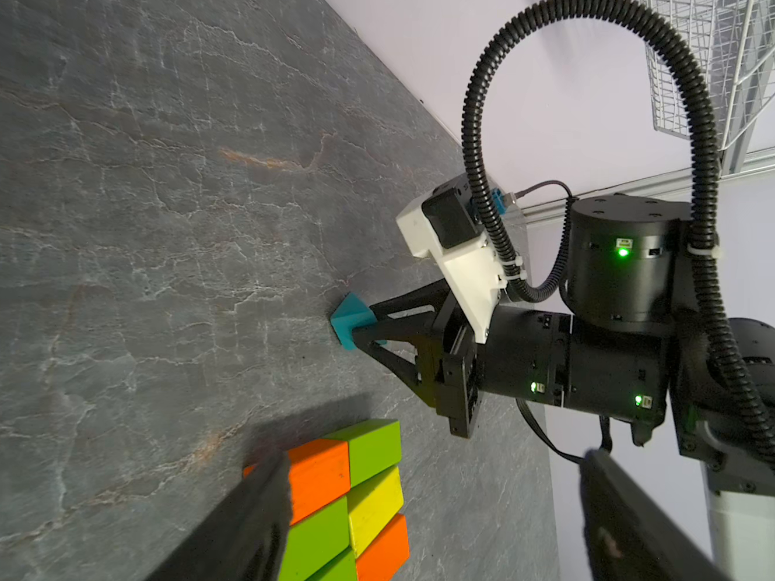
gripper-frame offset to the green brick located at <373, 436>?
0.040 m left; 0.158 m down; 0.139 m forward
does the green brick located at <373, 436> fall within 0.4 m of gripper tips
yes
